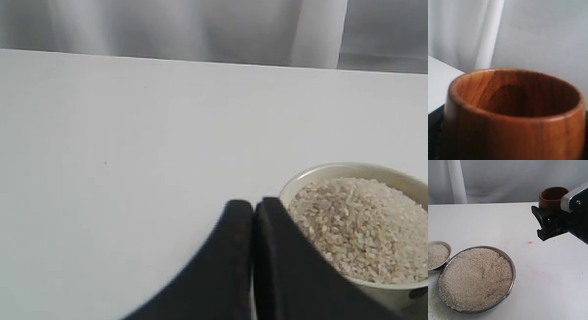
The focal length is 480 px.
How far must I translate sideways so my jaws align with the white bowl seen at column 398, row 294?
Right: 0.083 metres.
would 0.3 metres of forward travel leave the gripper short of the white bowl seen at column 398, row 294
No.
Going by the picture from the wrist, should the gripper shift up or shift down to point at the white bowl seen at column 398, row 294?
Down.
